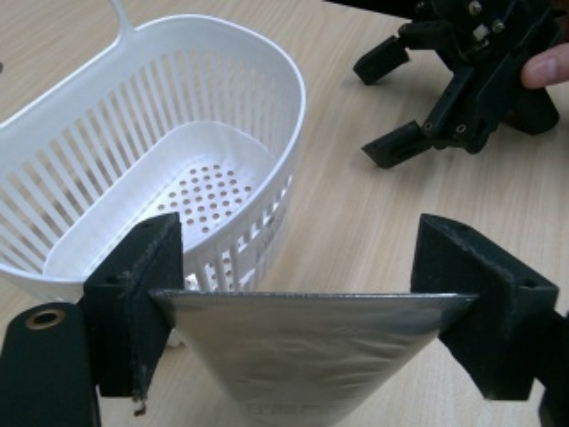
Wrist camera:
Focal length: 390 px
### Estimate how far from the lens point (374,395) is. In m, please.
0.197 metres

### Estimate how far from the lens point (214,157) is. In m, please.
0.276 metres

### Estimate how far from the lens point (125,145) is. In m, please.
0.221 metres

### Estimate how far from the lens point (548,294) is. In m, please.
0.068 metres

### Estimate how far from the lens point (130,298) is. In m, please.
0.066 metres

